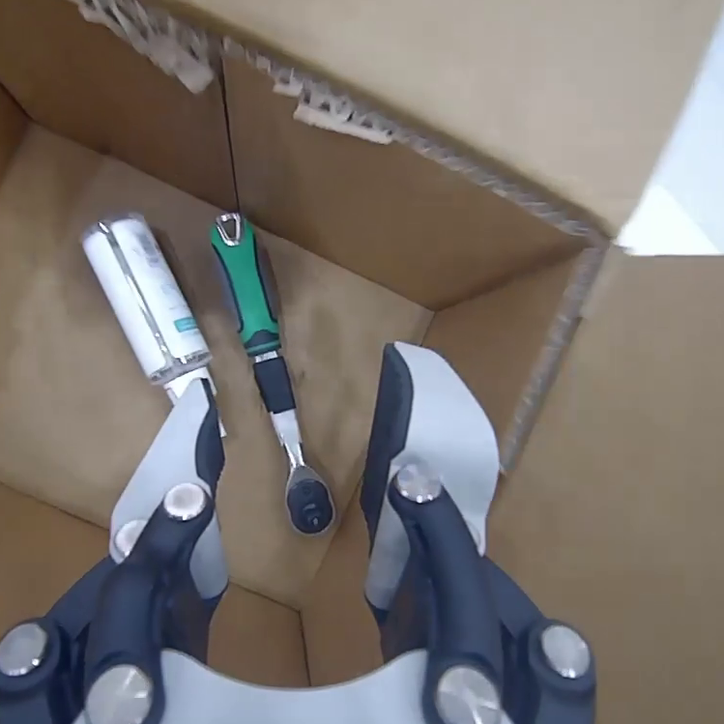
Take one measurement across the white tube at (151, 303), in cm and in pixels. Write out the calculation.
Real size ~ 3.9 cm
Endpoints: (118, 320), (180, 289)
Size in the image = sqrt((180 - 118)**2 + (320 - 289)**2) = 69 px
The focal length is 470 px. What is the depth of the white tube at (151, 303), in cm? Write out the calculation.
Depth = focal length * real size / size in the image = 470 * 3.9 / 69 = 26.6 cm
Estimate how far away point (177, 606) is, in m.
0.075
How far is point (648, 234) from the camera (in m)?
0.332
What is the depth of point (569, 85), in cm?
15.3
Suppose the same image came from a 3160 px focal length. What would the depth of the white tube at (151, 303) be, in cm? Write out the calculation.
Depth = focal length * real size / size in the image = 3160 * 3.9 / 69 = 178.6 cm
